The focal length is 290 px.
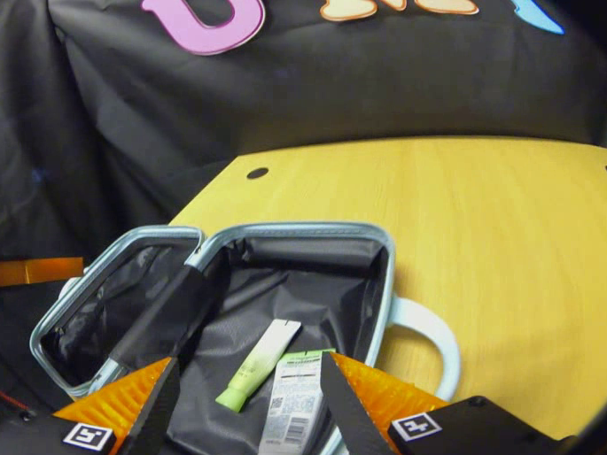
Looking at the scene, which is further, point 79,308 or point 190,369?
point 79,308

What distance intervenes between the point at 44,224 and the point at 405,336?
81.8 cm

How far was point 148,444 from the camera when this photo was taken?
6.1 cm

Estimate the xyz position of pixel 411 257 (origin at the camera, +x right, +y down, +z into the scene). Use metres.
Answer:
(0.145, 0.042, 0.357)

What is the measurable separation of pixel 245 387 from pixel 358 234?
22.2 centimetres

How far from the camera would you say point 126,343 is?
227 mm

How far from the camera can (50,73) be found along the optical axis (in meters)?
0.471

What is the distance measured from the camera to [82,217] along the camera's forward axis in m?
0.623

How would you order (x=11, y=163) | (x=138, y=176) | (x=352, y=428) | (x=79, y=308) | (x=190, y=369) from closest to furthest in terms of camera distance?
(x=352, y=428) < (x=190, y=369) < (x=79, y=308) < (x=11, y=163) < (x=138, y=176)

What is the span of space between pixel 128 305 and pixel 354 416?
39.0 cm

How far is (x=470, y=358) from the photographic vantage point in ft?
0.731

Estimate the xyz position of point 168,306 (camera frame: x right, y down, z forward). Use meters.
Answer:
(-0.149, 0.102, 0.283)

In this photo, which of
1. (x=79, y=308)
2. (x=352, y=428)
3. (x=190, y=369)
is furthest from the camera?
(x=79, y=308)

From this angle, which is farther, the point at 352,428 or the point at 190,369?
the point at 190,369

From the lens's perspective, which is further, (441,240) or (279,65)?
(279,65)

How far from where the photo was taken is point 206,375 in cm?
26.2

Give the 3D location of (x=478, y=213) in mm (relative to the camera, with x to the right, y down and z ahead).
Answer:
(277, -27, 382)

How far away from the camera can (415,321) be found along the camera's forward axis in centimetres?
24.6

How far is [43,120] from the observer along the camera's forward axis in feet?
1.628

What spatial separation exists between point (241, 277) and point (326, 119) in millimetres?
459

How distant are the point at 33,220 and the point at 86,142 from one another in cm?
31.1

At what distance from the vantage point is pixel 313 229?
341mm

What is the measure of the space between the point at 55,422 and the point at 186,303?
0.271 meters
